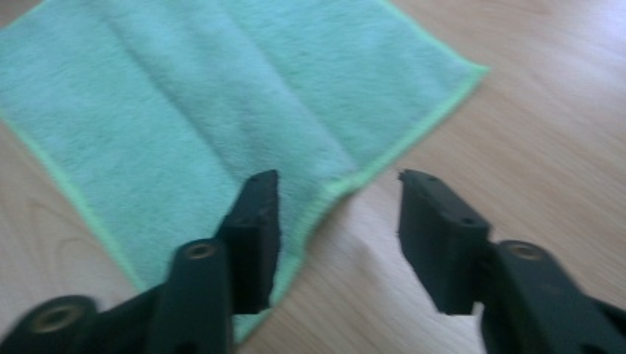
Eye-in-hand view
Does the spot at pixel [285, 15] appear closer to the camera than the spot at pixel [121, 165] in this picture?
No.
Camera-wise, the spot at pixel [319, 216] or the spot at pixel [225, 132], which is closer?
The spot at pixel [319, 216].
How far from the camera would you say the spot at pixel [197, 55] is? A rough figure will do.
198 mm.
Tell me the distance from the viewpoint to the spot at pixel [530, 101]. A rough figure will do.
179 mm.
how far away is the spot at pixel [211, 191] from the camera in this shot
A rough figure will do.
164 mm.
